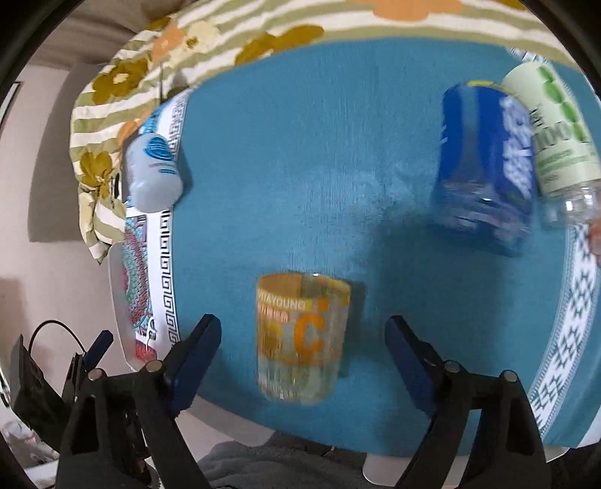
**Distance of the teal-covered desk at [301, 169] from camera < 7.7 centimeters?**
no

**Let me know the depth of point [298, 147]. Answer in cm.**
16.4 centimeters from the camera.

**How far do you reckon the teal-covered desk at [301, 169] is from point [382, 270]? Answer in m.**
It's about 0.092 meters.

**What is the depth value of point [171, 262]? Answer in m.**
That's 0.236 meters.

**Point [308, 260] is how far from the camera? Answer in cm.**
Looks like 16.7 centimeters.

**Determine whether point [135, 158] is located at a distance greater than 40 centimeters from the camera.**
no

